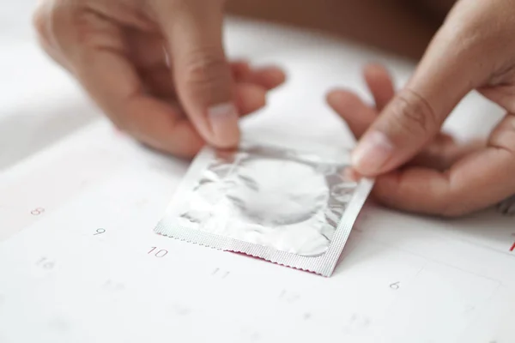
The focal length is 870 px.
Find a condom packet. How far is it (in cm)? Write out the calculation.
Pixel: (269, 203)
Edges: (170, 203), (362, 203)
Apparent span = 362 - 170 = 192 px
True span ≈ 5.6 cm
Distance = focal length × true span / apparent span = 870 × 5.6 / 192 = 25.4 cm
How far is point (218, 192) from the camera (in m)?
0.256
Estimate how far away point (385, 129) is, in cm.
25.6
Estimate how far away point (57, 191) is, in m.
0.263
